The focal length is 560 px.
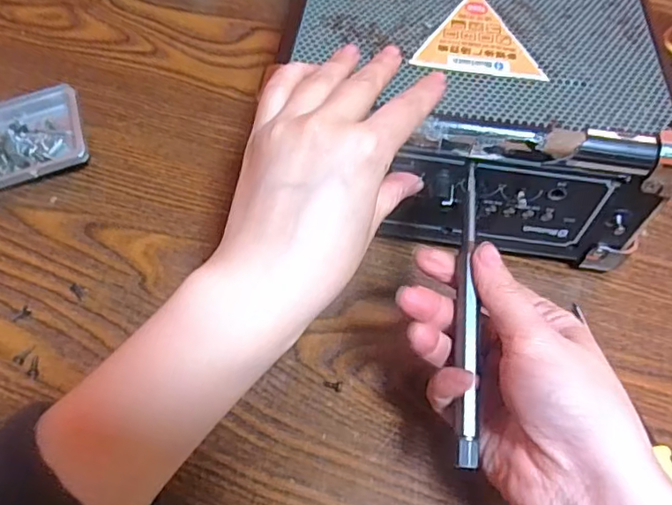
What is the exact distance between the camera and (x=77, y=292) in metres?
0.312

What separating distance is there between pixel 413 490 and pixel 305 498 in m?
0.051

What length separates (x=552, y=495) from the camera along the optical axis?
0.648 feet

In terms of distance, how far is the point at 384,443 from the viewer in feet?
0.913

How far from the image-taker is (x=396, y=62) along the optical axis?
27.6 centimetres

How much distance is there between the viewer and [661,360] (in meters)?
0.311

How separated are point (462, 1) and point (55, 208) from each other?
0.884 feet

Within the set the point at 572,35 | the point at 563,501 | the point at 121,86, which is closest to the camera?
the point at 563,501

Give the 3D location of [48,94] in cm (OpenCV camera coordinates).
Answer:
(-19.0, -10.5, 37.3)

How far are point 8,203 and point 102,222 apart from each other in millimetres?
58

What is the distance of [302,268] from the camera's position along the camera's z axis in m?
0.223

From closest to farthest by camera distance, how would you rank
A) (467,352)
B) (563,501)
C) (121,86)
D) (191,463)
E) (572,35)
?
(563,501)
(467,352)
(191,463)
(572,35)
(121,86)

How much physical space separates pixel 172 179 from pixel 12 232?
0.096 metres

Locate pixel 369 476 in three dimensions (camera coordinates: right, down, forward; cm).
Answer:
(1.6, 10.7, 26.9)

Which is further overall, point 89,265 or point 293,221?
point 89,265

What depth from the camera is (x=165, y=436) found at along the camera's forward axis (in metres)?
0.206

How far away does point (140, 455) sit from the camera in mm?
201

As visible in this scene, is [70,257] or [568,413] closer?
[568,413]

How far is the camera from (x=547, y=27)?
0.313 metres

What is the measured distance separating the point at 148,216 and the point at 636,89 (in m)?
0.279

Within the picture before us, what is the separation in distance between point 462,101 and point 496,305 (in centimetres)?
10.3

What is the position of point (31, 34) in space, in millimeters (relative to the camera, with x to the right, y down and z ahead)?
(-227, -162, 420)

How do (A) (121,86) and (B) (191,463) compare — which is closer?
(B) (191,463)
